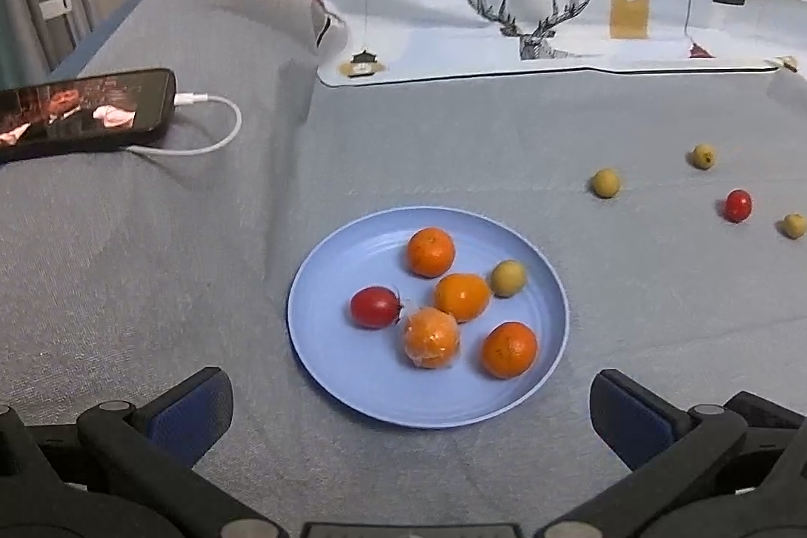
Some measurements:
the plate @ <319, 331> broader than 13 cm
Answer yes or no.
yes
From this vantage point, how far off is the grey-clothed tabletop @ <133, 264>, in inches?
Somewhere near 10.7 in.
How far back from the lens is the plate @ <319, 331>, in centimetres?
Roughly 38.2 cm.
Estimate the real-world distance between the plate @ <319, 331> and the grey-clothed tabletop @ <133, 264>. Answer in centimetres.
14.8 cm or so.
